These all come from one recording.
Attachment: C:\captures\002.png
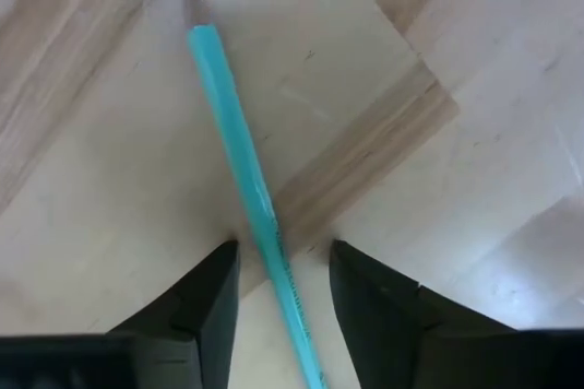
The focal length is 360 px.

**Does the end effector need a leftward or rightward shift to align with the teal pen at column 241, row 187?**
left

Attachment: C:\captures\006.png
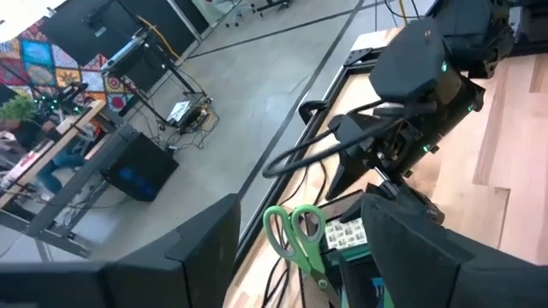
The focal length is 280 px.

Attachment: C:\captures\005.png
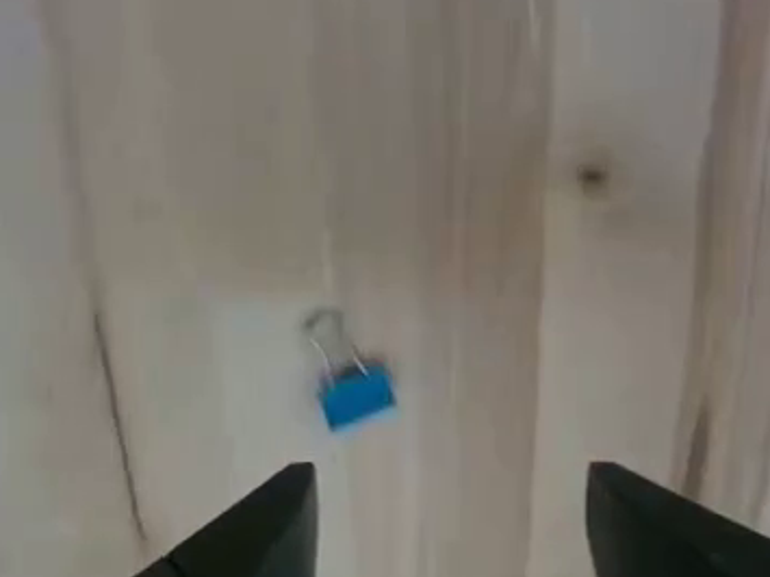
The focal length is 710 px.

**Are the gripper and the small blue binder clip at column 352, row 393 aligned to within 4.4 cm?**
yes

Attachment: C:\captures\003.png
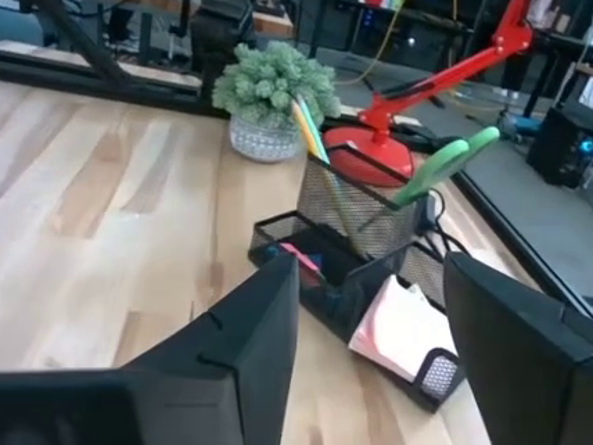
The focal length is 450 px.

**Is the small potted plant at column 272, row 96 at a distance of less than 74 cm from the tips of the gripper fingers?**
yes

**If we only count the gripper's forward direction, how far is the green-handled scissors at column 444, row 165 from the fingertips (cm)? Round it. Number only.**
22

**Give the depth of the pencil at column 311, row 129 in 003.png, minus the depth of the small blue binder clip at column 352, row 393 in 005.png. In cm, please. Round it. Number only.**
24

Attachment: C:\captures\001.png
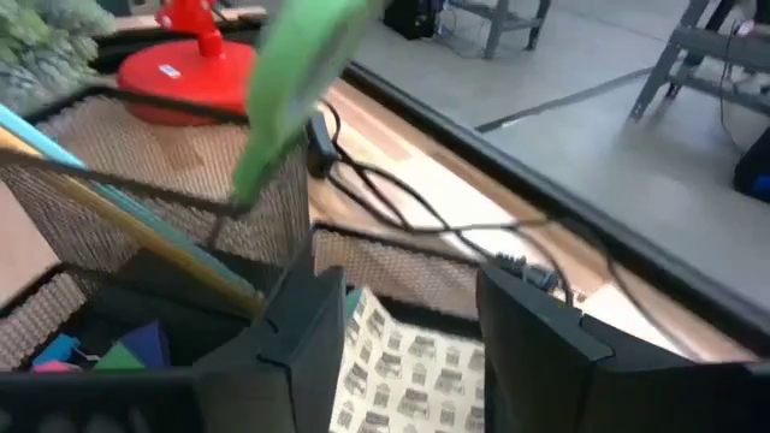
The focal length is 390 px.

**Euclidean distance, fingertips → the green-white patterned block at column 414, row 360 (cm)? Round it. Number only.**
9

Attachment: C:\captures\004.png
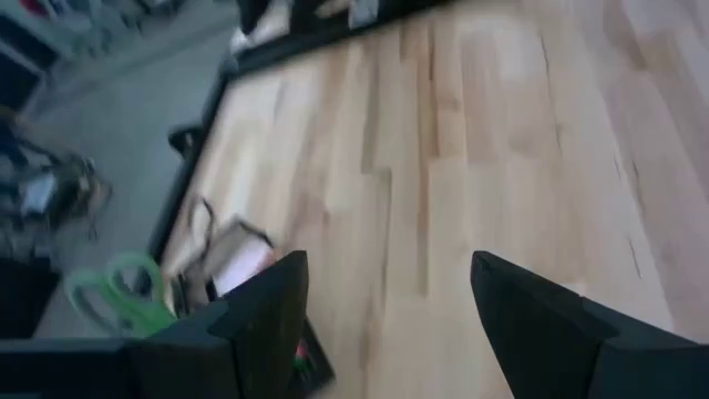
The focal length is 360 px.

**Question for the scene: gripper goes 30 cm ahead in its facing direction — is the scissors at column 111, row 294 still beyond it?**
no

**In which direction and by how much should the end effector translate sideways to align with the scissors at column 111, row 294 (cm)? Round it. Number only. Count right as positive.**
-23

